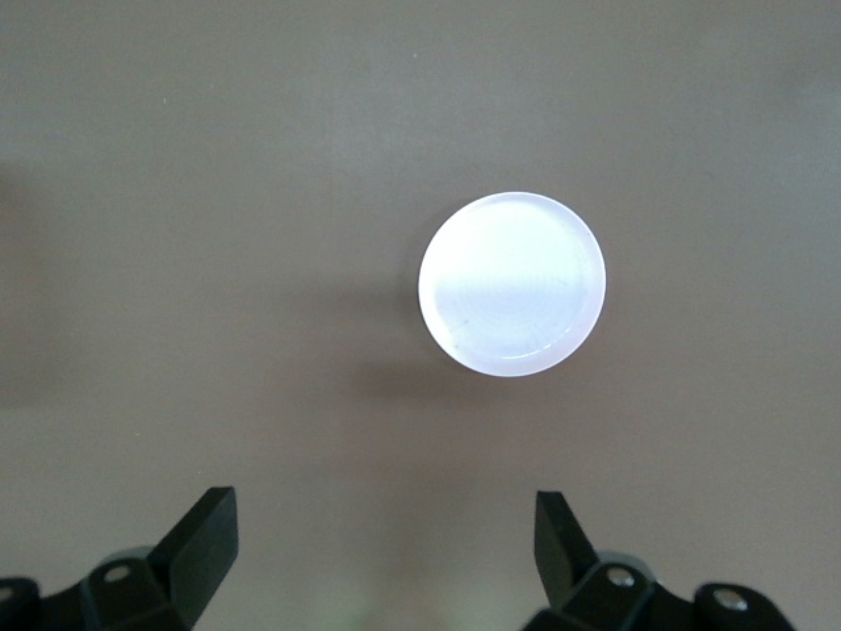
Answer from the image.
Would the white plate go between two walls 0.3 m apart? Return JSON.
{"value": true}
